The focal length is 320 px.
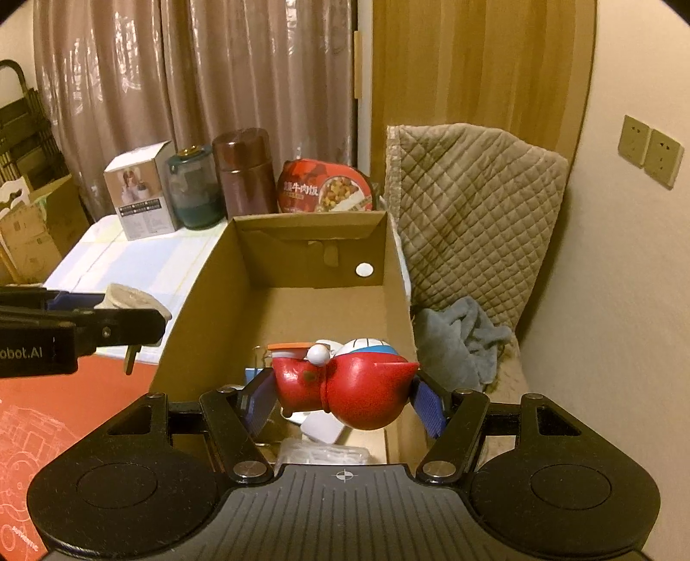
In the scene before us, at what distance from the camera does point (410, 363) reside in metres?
0.122

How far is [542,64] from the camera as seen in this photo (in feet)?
1.450

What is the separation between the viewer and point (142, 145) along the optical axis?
4.311 feet

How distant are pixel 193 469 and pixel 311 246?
15.61 inches

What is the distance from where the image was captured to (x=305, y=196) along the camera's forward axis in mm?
590

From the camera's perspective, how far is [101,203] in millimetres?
1509

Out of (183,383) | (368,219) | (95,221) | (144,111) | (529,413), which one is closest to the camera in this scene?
(529,413)

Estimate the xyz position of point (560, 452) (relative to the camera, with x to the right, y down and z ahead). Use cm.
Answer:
(4.9, 3.5, 5.4)

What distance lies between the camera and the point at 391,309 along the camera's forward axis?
392 mm

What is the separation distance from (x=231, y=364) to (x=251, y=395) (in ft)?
1.026

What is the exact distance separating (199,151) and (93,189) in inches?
61.66

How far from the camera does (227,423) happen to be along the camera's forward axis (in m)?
0.075

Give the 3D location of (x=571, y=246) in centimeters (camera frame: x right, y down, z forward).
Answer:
(56.4, -13.0, 65.0)

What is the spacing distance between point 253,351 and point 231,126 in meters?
1.355

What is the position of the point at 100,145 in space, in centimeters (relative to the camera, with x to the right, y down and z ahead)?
(-136.0, -85.4, 126.0)

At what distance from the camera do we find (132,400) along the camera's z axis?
34.6 centimetres

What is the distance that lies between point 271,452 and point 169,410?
0.836 ft

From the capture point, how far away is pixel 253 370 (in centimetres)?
36.1

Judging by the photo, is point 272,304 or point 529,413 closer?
point 529,413

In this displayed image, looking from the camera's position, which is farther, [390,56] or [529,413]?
[390,56]

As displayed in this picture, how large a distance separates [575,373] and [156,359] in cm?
87.2

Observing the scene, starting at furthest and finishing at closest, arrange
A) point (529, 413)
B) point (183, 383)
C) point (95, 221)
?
1. point (95, 221)
2. point (183, 383)
3. point (529, 413)

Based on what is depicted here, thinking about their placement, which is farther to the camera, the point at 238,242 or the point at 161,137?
the point at 161,137
